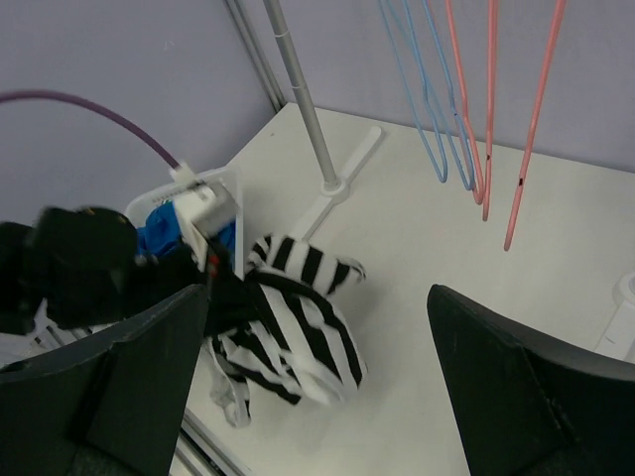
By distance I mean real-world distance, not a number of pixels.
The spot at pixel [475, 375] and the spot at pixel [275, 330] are 31 cm apart.
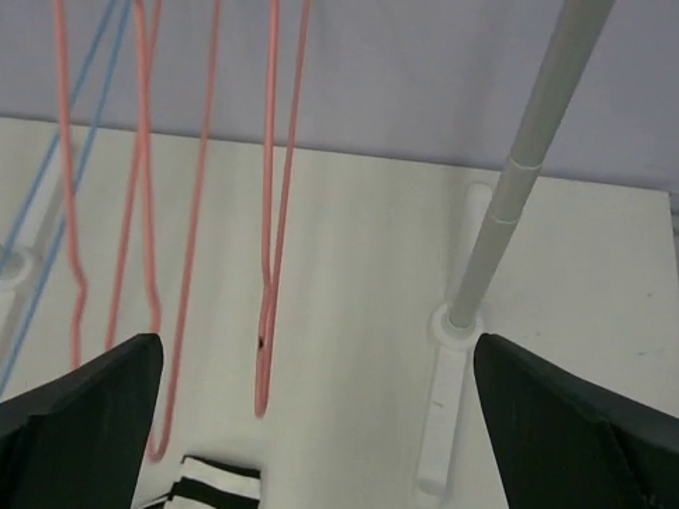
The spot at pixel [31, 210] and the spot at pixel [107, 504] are 66 cm apart.
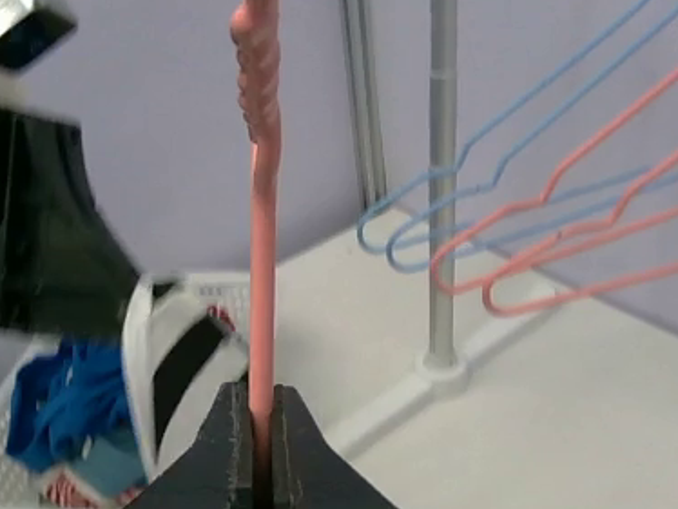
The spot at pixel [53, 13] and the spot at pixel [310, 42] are 68 cm apart.
